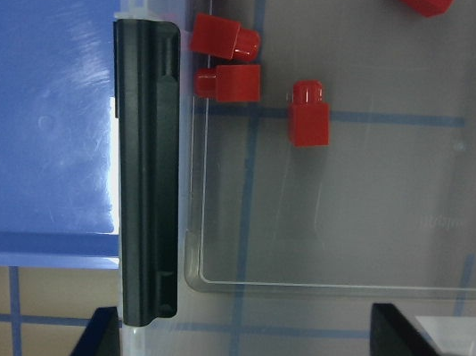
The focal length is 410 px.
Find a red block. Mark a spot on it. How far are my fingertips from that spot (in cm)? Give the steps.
Where the fingertips would meet: pixel (242, 314), depth ≈ 16.0 cm
Red block: pixel (309, 116), depth ≈ 35.6 cm
Forward = object depth - fingertip depth = 35.6 - 16.0 = 19.6 cm
Right of the fingertips ≈ 7.3 cm
Down from the fingertips ≈ -10.1 cm
Straight-line distance = sqrt(forward^2 + right^2 + down^2) = sqrt(19.6^2 + 7.3^2 + (-10.1)^2) = 23.2 cm
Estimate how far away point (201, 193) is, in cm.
41.2
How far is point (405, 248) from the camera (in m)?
0.425
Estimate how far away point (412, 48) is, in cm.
38.1
